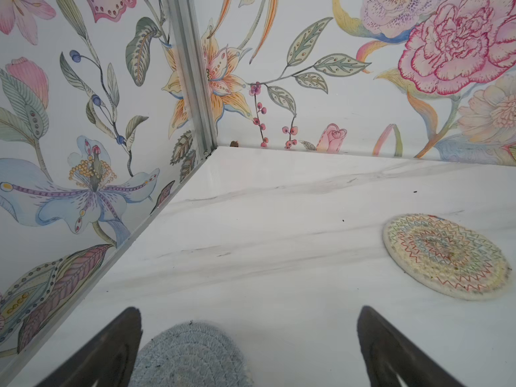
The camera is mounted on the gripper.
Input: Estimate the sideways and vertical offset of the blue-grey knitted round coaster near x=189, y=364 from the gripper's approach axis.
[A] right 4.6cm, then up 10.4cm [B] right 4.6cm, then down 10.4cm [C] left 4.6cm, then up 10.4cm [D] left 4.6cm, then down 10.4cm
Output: [D]
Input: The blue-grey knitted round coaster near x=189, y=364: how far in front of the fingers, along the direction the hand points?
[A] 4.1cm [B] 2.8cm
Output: [A]
